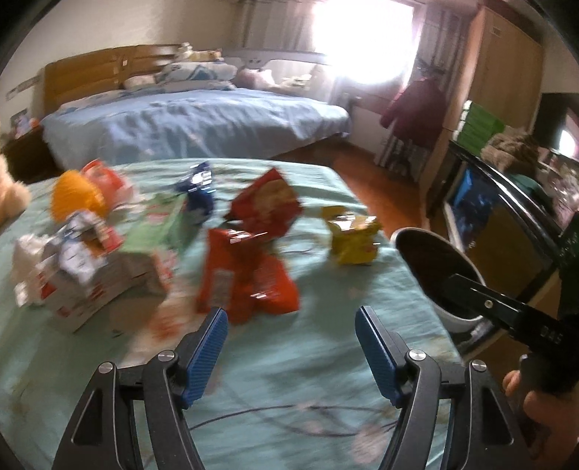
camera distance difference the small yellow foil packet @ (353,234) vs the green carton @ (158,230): 5.3 centimeters
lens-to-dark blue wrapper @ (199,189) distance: 21.7 centimeters
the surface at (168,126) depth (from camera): 42.6 centimeters
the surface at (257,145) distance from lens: 72.9 centimeters
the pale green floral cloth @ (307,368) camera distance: 14.4 centimeters
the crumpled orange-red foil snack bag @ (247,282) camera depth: 17.1 centimeters
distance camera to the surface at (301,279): 20.7 centimeters
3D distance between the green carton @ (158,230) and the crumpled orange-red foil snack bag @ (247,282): 8.1 centimeters
